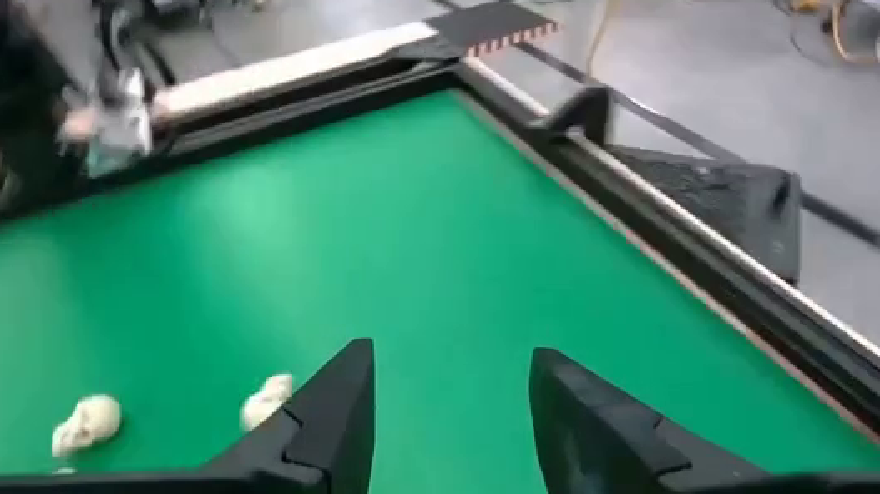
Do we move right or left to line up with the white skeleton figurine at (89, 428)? My answer: left.
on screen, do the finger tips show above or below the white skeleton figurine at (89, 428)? The finger tips appear above the white skeleton figurine at (89, 428) in the image.
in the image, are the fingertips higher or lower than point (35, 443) In the image, the fingertips appear higher than point (35, 443).
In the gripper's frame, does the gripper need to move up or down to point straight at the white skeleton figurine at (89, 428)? It's down in the gripper's frame.
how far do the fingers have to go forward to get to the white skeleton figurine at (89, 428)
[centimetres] 12.9cm.
